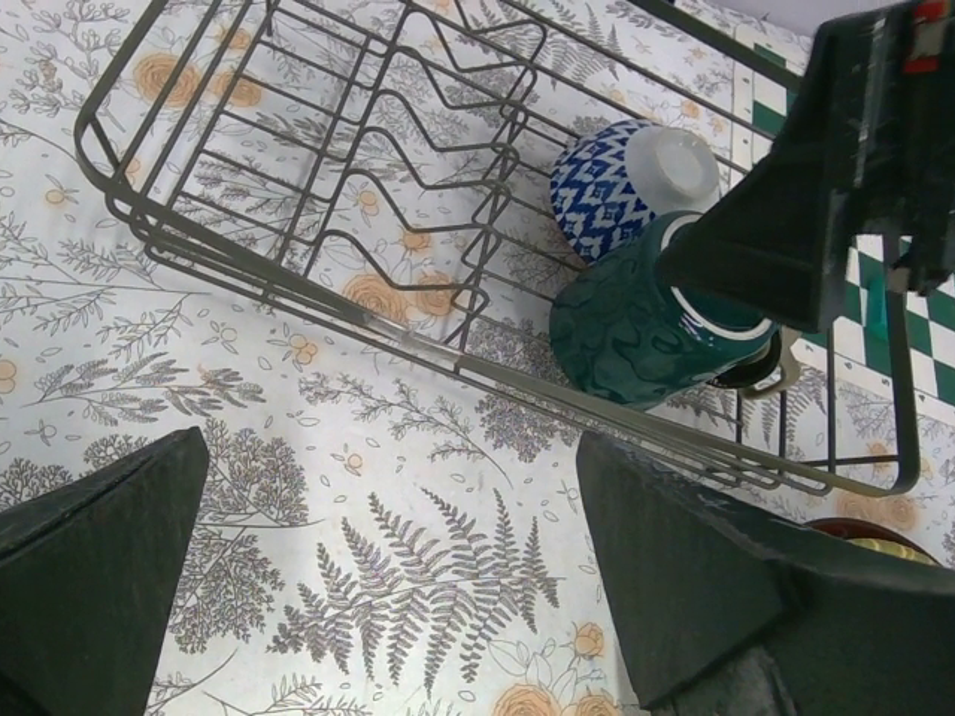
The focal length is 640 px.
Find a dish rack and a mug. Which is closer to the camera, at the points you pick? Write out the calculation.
Dish rack: pixel (263, 197), depth ≈ 37.5 cm
Mug: pixel (649, 339), depth ≈ 31.3 cm
Depths: 31.3 < 37.5
Closer: mug
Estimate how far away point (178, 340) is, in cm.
33.2
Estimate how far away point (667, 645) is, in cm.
10.0
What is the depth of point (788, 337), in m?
0.36
